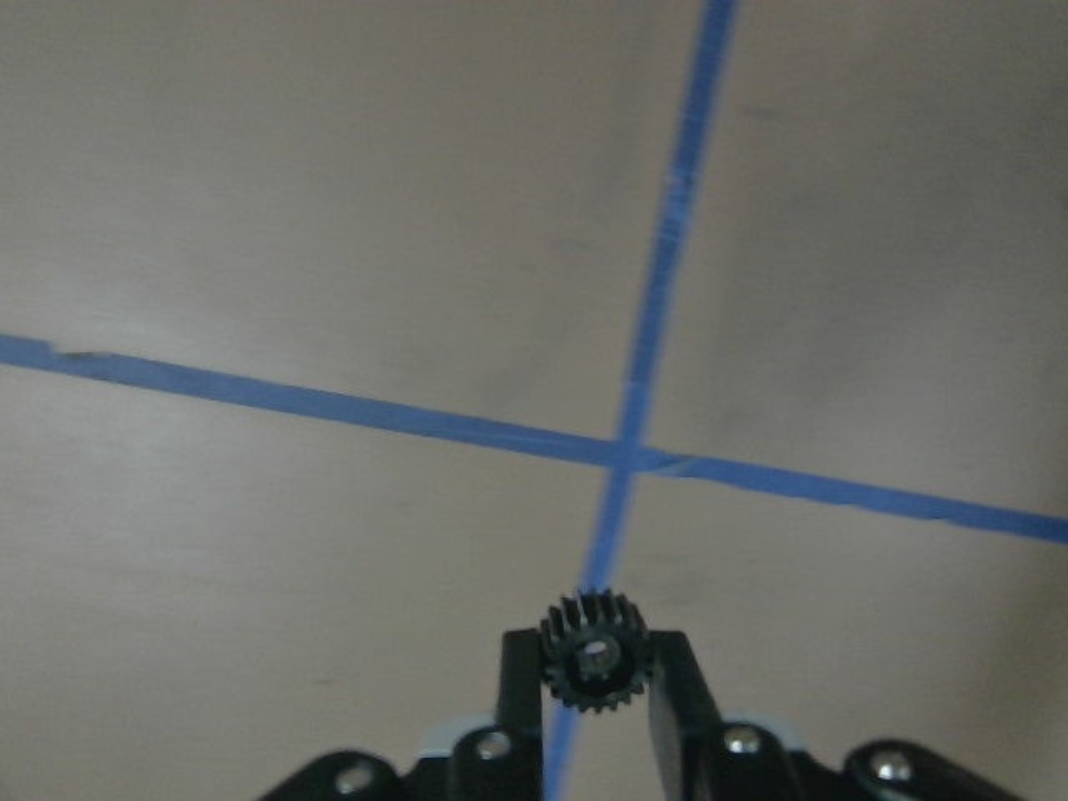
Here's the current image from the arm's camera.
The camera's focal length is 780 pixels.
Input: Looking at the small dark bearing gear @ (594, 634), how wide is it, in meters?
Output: 0.020 m.
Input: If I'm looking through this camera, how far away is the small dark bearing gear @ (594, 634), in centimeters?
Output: 14.4 cm.
